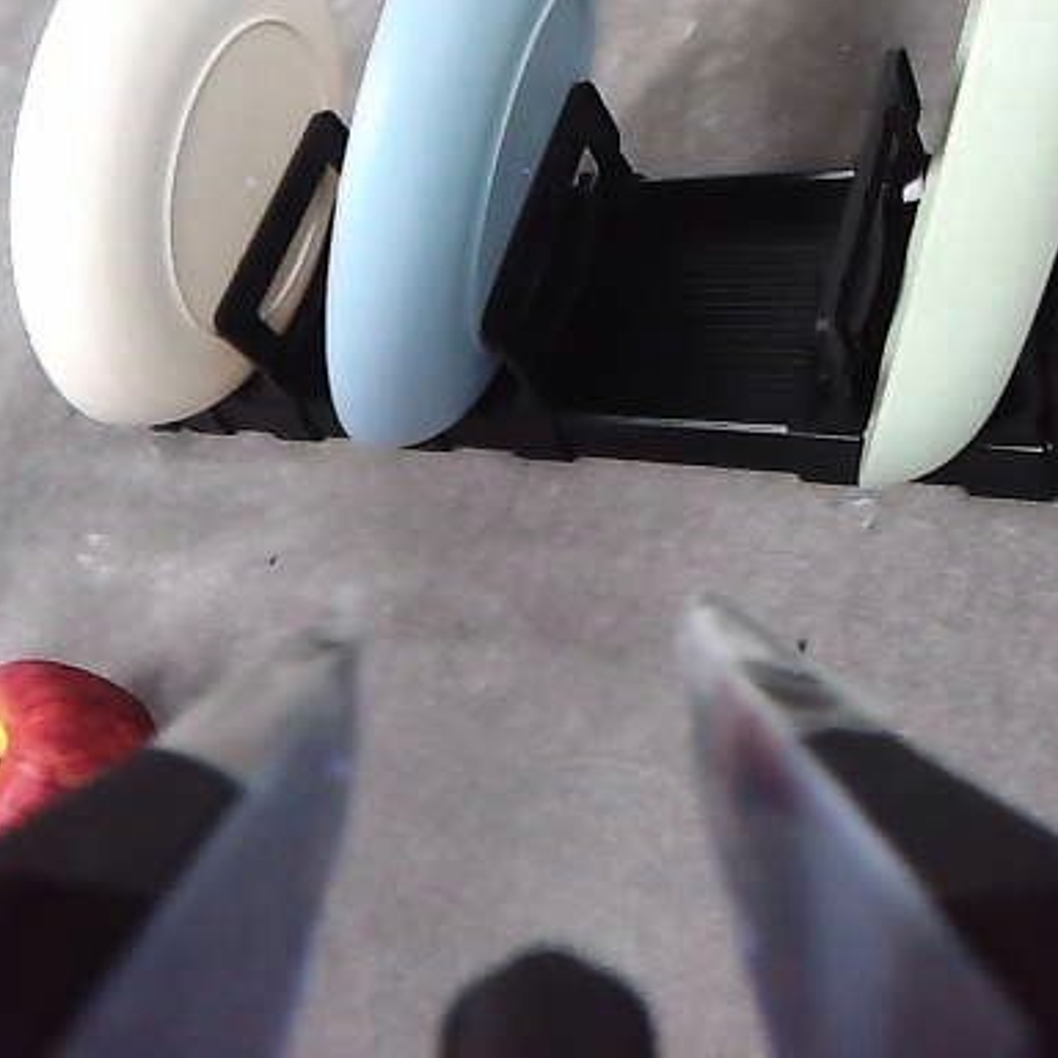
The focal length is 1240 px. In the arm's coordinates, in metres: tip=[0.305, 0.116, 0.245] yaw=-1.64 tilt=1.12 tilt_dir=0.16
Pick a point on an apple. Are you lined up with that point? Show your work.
Apple: pixel (34, 753)
Where the gripper would land if lowered straight down: below the picture
Offset right in the picture ≈ -0.259 m
Offset up in the picture ≈ 0.104 m
Picture right, in the arm's axes = (cos(yaw), sin(yaw)) = (cos(-1.64), sin(-1.64)) = (-0.069, -0.998)
Picture up, in the arm's axes = (-sin(yaw), cos(yaw)) = (0.998, -0.069)
Move = offset right · picture right + offset up · picture up = -0.259 · (-0.069, -0.998) + 0.104 · (0.998, -0.069) = (0.122, 0.251) m
Goal = tip + move = (0.305, 0.116) + (0.122, 0.251) = (0.427, 0.367) m
Distance to move = √(0.122² + 0.251²) = 0.279 m
Lined up (within 0.02 m)? 0.279 ≥ 0.02, so no
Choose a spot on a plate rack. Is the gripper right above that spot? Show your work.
Plate rack: pixel (728, 326)
Where the gripper would land if lowered straight down: below the picture
Offset right in the picture ≈ -0.019 m
Offset up in the picture ≈ 0.232 m
Picture right, in the arm's axes = (cos(yaw), sin(yaw)) = (cos(-1.64), sin(-1.64)) = (-0.069, -0.998)
Picture up, in the arm's axes = (-sin(yaw), cos(yaw)) = (0.998, -0.069)
Move = offset right · picture right + offset up · picture up = -0.019 · (-0.069, -0.998) + 0.232 · (0.998, -0.069) = (0.233, 0.003) m
Goal = tip + move = (0.305, 0.116) + (0.233, 0.003) = (0.538, 0.119) m
Distance to move = √(0.233² + 0.003²) = 0.233 m
Lined up (within 0.02 m)? 0.233 ≥ 0.02, so no
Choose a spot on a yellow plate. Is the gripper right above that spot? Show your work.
Yellow plate: pixel (163, 150)
Where the gripper would land if lowered straight down: below the picture
Offset right in the picture ≈ -0.174 m
Offset up in the picture ≈ 0.262 m
Picture right, in the arm's axes = (cos(yaw), sin(yaw)) = (cos(-1.64), sin(-1.64)) = (-0.069, -0.998)
Picture up, in the arm's axes = (-sin(yaw), cos(yaw)) = (0.998, -0.069)
Move = offset right · picture right + offset up · picture up = -0.174 · (-0.069, -0.998) + 0.262 · (0.998, -0.069) = (0.273, 0.156) m
Goal = tip + move = (0.305, 0.116) + (0.273, 0.156) = (0.578, 0.272) m
Distance to move = √(0.273² + 0.156²) = 0.314 m
Lined up (within 0.02 m)? 0.314 ≥ 0.02, so no
